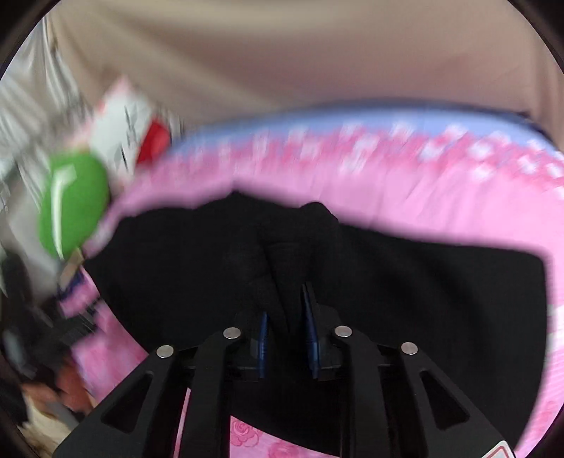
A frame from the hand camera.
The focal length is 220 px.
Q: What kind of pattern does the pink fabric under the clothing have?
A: A floral print
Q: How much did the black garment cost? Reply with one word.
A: Unknown
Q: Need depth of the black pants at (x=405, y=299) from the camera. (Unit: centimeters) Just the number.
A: 13.4
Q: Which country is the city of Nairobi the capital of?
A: Kenya
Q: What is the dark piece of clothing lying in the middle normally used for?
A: It is worn on the body as clothing.
